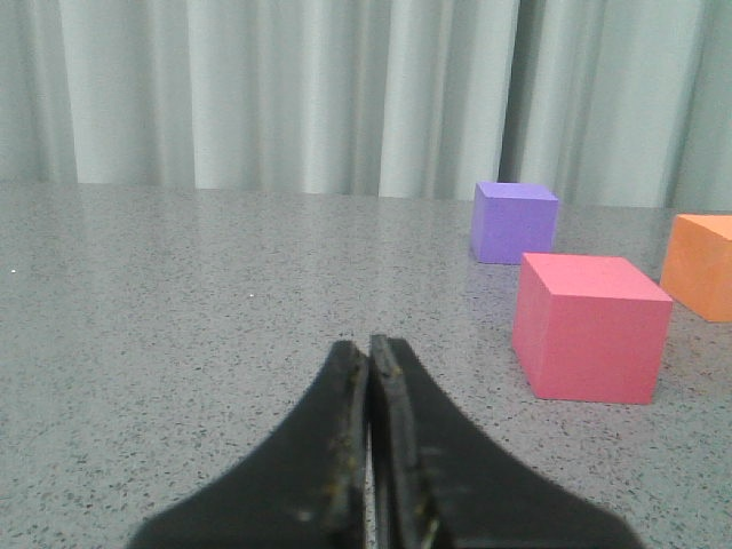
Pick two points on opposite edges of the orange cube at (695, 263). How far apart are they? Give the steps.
True size ≈ 7.2 cm
Edges: (695, 214), (695, 312)
Size in the image = 312 - 214 = 98 px
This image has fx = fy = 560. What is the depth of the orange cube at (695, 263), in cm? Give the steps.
Distance = focal length × true size / size in the image = 560 × 7.2 / 98 = 41.1 cm
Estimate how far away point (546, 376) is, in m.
0.293
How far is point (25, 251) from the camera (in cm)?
47.0
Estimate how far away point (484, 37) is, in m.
0.656
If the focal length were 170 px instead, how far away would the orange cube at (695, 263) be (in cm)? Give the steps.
Distance = focal length × true size / size in the image = 170 × 7.2 / 98 = 12.5 cm
